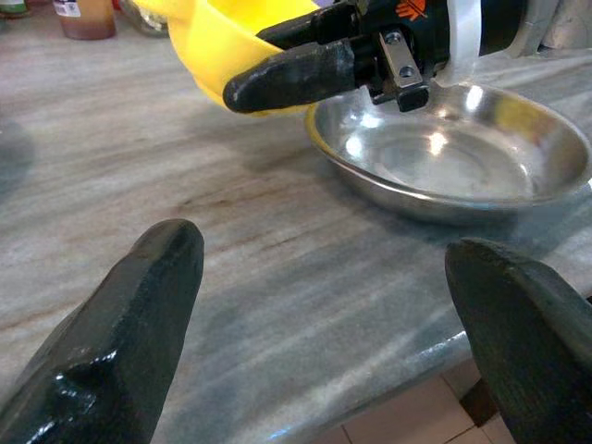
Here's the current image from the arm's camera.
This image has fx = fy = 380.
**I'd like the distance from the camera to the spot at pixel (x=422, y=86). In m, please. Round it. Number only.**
0.14

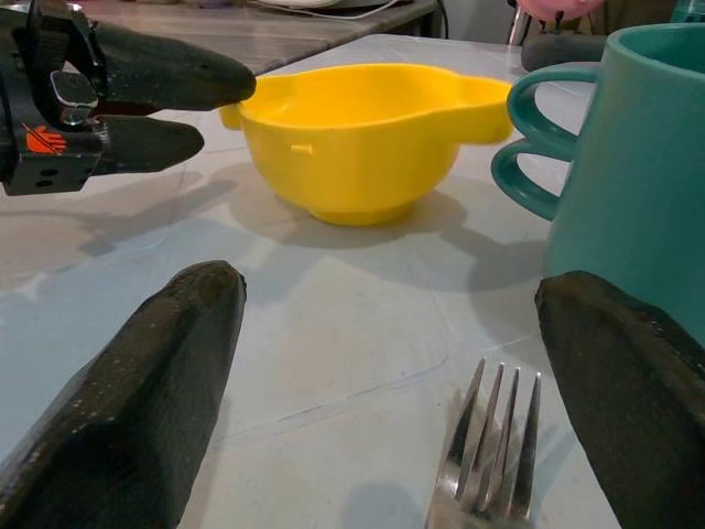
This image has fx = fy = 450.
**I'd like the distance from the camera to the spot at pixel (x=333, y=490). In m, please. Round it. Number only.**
0.11

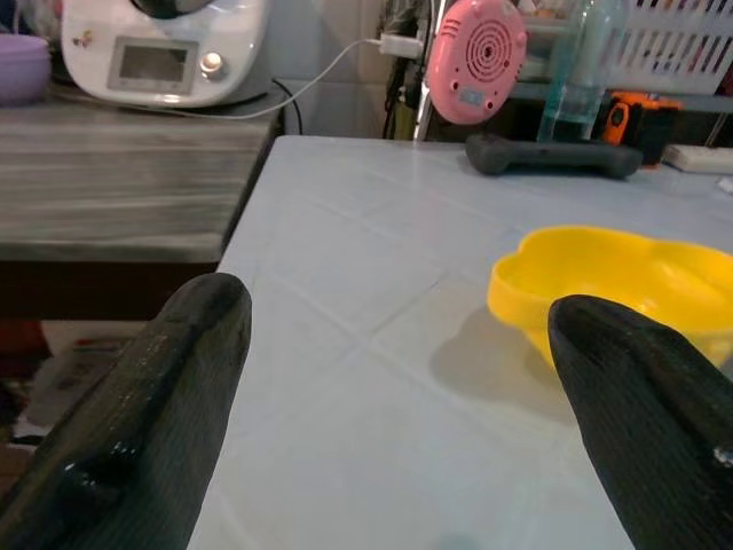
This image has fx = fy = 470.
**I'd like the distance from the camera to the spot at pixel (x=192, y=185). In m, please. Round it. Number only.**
0.45

